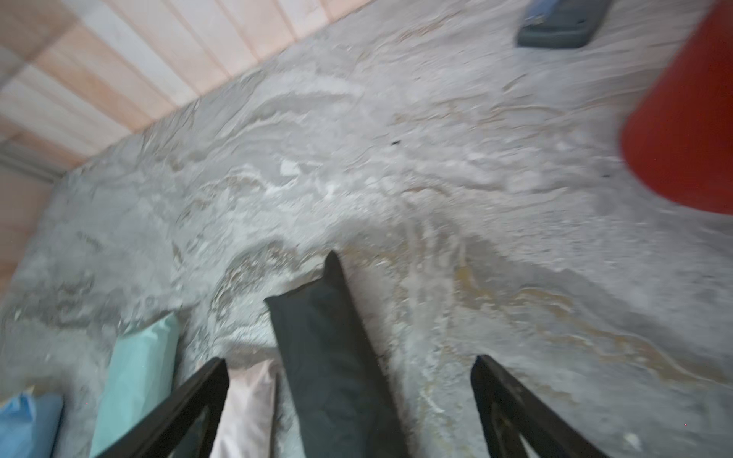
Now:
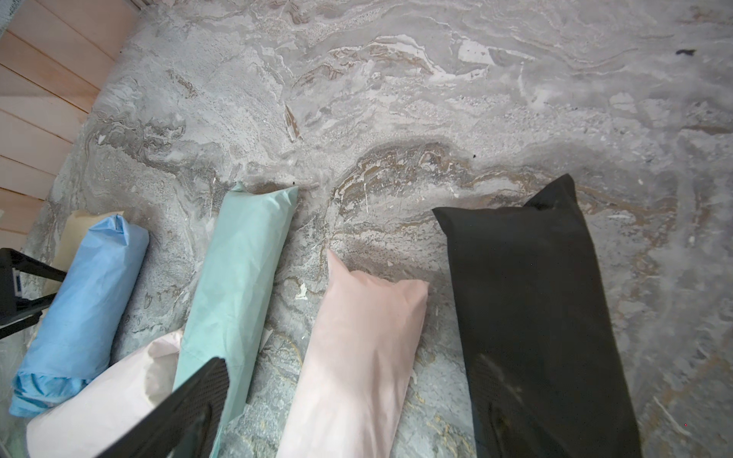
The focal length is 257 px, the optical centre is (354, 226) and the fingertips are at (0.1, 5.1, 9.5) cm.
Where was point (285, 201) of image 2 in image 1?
[163, 329]
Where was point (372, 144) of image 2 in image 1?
[233, 254]
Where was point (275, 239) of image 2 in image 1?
[157, 366]
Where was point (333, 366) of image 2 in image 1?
out of view
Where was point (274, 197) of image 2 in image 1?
[152, 329]
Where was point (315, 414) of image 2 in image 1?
out of view
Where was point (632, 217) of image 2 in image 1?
[388, 261]
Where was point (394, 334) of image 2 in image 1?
[237, 419]
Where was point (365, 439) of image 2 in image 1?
out of view
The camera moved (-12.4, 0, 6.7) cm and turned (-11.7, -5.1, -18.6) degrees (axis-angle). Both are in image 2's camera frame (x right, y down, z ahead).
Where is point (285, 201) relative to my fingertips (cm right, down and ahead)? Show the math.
Match in image 1: (163, 329)
Lens distortion: small
Without the rotation = (163, 329) rotated by (11.7, 5.1, 18.6) degrees = (189, 213)
Parallax in x = 189 − 285 = -96 px
Pixels from centre = 189 − 354 = -165 px
Depth = (focal length × move right − pixels from centre × move ahead) ÷ parallax = (257 × (-12.4) − (-165) × 6.7) ÷ (-96) = (-3186.8 − (-1105.5)) ÷ (-96) = -2081.3 ÷ (-96) = 21.7 cm
Right of the camera ≈ -5.8 cm
Down from the camera ≈ -1.9 cm
Offset = (right, down, depth) − fingertips = (-5.8, -1.9, 21.7) − (0.1, 5.1, 9.5) = (-5.9, -7.0, 12.2) cm
Would the fingertips close on that exact spot? no
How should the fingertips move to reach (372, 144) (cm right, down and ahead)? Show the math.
Match in image 1: (233, 254)
Lens distortion: small
Without the rotation = (233, 254) rotated by (11.7, 5.1, 18.6) degrees = (264, 167)
Parallax in x = 264 − 372 = -108 px
Pixels from centre = 264 − 354 = -90 px
Depth = (focal length × move right − pixels from centre × move ahead) ÷ parallax = (257 × (-12.4) − (-90) × 6.7) ÷ (-108) = (-3186.8 − (-603)) ÷ (-108) = -2583.8 ÷ (-108) = 23.9 cm
Right of the camera ≈ 1.7 cm
Down from the camera ≈ -7.2 cm
Offset = (right, down, depth) − fingertips = (1.7, -7.2, 23.9) − (0.1, 5.1, 9.5) = (1.6, -12.3, 14.4) cm
Would the fingertips close on that exact spot? no
